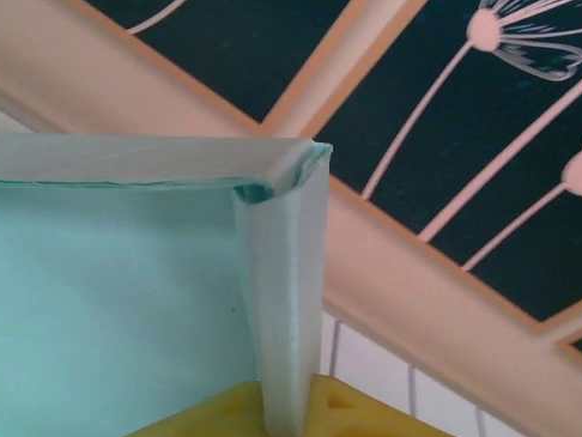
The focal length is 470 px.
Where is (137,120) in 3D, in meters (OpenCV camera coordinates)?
(-0.141, -0.090, 0.429)

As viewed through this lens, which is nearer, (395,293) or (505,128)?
(505,128)

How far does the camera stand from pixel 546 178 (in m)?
0.402

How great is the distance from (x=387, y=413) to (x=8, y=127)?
42.4cm

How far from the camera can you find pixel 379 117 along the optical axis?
0.395 metres

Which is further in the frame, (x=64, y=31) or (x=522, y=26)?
(x=64, y=31)

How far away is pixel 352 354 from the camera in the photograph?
46.6 centimetres

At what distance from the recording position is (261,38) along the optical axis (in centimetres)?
37.3

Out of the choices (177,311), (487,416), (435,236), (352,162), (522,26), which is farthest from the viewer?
(487,416)

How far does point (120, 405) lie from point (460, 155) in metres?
0.339

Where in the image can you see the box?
(68, 313)

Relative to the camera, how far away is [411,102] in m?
0.384

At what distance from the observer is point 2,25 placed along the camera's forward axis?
39.8cm

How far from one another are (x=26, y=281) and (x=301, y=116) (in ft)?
0.985

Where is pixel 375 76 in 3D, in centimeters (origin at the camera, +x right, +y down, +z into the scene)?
(6.6, -11.1, 37.6)

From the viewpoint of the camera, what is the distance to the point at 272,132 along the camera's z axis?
1.366 feet

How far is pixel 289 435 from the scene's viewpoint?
0.074 meters

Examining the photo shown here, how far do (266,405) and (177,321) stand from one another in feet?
0.210
